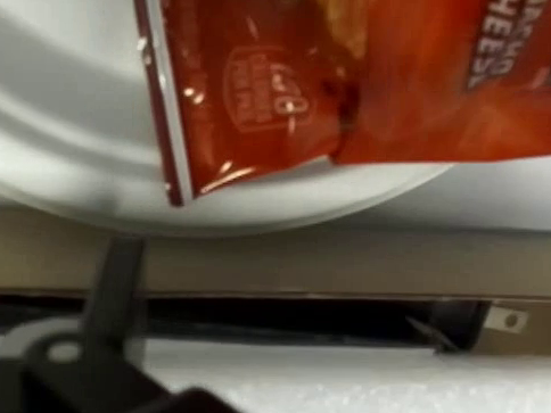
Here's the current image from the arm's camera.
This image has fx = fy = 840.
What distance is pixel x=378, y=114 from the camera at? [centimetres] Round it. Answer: 17 cm
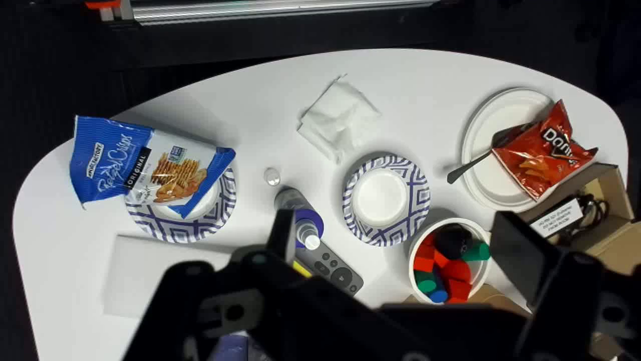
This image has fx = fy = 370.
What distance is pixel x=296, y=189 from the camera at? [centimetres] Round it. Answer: 59 cm
